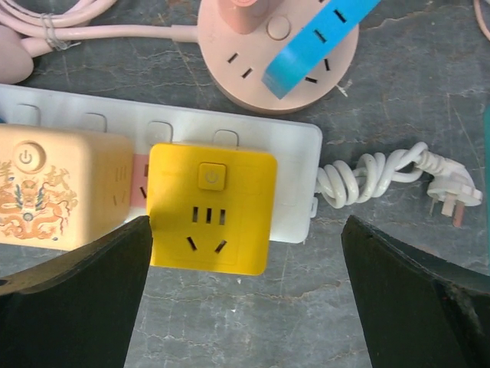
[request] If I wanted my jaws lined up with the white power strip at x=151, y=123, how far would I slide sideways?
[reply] Left 60 mm
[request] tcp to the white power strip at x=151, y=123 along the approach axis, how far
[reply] 79 mm
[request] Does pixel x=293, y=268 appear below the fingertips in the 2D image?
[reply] Yes
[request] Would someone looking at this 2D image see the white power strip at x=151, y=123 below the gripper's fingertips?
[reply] No
